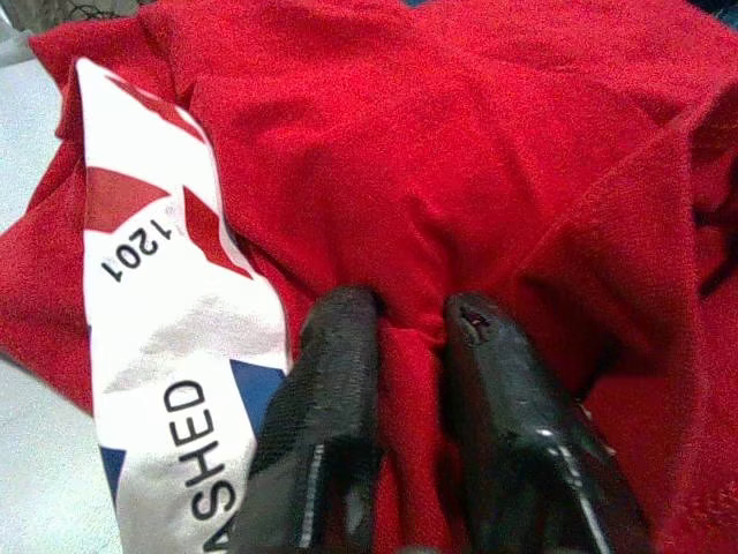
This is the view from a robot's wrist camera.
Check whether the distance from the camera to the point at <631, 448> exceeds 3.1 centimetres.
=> Yes
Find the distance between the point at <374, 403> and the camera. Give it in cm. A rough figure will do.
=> The depth is 7 centimetres.
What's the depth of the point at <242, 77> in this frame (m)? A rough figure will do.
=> The point at <242, 77> sits about 0.14 metres away.
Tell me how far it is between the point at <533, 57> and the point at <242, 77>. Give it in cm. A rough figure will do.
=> Somewhere around 9 centimetres.
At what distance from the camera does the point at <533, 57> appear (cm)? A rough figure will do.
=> About 13 centimetres.
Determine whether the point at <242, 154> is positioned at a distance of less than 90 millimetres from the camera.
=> No
